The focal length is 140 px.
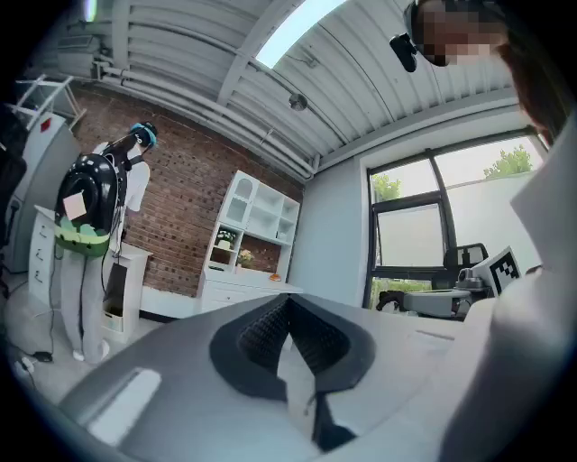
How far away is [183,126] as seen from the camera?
131.3 cm

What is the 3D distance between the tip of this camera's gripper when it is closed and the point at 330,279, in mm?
1670

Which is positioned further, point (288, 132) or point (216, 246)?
point (288, 132)

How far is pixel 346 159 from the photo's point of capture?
79.82 inches

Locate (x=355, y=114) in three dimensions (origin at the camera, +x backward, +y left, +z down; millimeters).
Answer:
(-1422, -917, -1564)

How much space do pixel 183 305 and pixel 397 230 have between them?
2.69 metres

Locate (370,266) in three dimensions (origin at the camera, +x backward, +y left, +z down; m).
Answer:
(-1.481, -0.992, 0.463)

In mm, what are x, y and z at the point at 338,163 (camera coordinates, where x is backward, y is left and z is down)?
(-2141, -863, -1118)

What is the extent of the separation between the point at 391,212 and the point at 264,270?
1952 millimetres

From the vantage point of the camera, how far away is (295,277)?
6.657ft

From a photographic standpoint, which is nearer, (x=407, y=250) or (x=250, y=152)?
(x=407, y=250)

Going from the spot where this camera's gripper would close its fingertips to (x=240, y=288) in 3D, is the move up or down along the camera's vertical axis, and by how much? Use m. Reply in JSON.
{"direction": "down", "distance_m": 0.439}

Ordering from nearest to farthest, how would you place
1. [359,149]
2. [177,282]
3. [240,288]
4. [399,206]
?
[240,288] < [177,282] < [399,206] < [359,149]

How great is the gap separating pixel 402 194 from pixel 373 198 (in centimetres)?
40.2

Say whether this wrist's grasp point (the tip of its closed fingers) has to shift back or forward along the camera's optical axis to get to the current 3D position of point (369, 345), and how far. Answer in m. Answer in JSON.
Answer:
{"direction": "back", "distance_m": 0.072}

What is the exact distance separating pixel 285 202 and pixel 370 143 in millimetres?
1529

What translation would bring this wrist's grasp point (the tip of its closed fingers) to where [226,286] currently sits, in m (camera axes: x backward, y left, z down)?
(-0.861, 0.492, 0.403)

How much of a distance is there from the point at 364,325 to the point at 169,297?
6.066 feet

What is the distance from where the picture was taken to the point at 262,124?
6.017 feet

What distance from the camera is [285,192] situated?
2.32 metres

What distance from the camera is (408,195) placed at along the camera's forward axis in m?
1.40

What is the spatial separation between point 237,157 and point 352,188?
5.666 ft

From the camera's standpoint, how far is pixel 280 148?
1777mm

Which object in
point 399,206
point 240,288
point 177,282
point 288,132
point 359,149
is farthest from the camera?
point 288,132

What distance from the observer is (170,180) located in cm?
125.0

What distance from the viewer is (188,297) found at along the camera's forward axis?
1264 millimetres

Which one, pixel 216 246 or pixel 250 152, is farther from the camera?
pixel 250 152
